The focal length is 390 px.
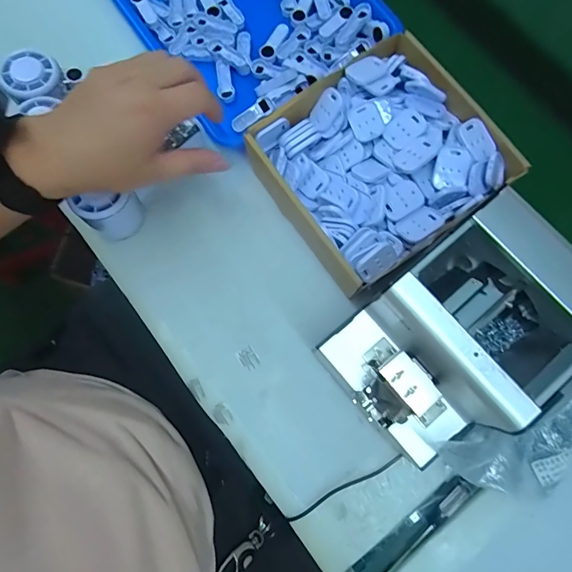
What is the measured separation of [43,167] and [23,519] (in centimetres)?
22.9

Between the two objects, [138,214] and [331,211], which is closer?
[331,211]

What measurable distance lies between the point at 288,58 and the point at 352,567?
1.760 ft

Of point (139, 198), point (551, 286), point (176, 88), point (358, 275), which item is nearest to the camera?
point (551, 286)

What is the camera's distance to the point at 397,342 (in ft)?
1.047

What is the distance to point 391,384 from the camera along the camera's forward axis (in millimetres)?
294

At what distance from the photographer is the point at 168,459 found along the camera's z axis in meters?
0.356

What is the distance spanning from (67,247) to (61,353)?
24.09 inches

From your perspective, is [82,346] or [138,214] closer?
[138,214]

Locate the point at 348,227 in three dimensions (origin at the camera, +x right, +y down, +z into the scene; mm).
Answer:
(57, -53, 354)

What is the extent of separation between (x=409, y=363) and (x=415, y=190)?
0.163m

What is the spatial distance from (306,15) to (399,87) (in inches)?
6.51

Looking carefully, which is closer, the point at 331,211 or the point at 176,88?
the point at 176,88

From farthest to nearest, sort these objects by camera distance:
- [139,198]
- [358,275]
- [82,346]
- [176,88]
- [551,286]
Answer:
1. [82,346]
2. [139,198]
3. [358,275]
4. [176,88]
5. [551,286]

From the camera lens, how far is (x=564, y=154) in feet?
2.232

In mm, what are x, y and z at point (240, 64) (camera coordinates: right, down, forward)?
(-52, -255, 446)

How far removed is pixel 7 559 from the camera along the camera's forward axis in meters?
0.217

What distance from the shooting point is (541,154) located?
702 millimetres

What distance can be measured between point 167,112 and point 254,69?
210 mm

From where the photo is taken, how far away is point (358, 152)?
1.259ft

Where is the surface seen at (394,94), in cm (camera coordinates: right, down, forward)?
(10.8, -19.0, 38.6)

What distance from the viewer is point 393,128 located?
376 mm

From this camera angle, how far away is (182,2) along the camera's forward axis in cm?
46.5
